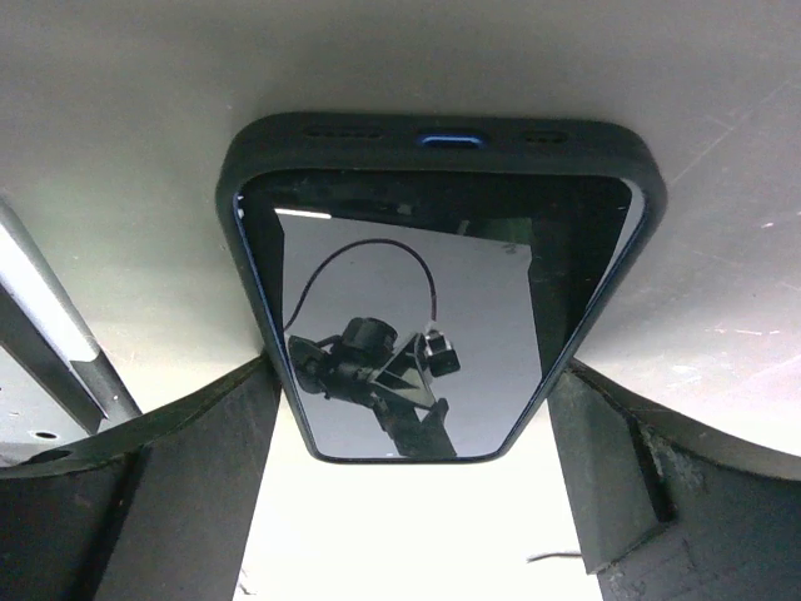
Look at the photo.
fingertip-to-phone lateral offset: Right by 0.6 centimeters
depth reading for the phone: 9.2 centimeters
